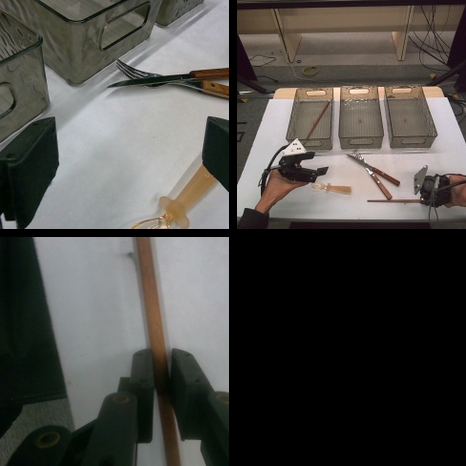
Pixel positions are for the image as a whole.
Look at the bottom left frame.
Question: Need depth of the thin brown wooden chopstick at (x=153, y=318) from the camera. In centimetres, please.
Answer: 10 cm

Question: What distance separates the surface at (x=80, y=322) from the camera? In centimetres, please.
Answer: 11 cm

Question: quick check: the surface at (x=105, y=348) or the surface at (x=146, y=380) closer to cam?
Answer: the surface at (x=146, y=380)

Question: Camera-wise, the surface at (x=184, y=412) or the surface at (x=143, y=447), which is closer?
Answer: the surface at (x=184, y=412)

